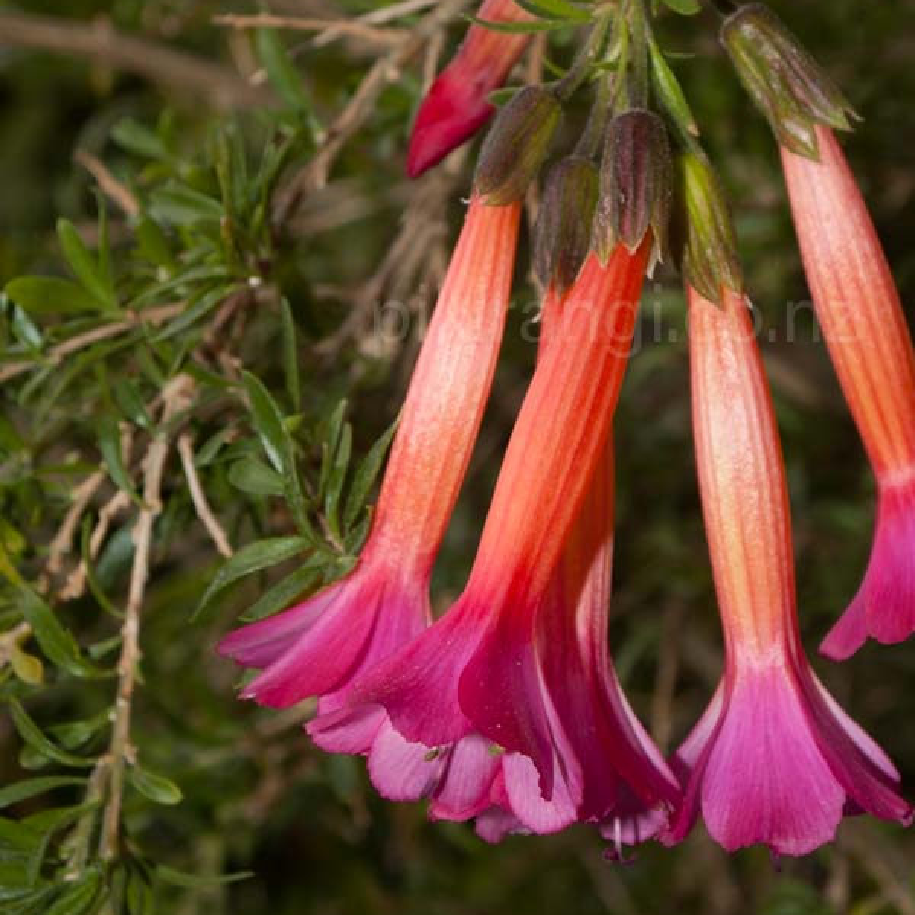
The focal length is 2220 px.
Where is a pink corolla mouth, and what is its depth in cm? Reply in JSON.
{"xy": [459, 697], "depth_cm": 25.5}
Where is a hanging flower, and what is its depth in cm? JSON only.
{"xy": [532, 510], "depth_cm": 27.0}
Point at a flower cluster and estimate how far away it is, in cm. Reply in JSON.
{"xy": [549, 511], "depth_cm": 27.1}
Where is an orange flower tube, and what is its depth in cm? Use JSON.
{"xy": [767, 668], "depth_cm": 28.2}
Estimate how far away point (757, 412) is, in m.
0.281
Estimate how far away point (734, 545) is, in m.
0.282
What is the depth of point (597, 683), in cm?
27.8
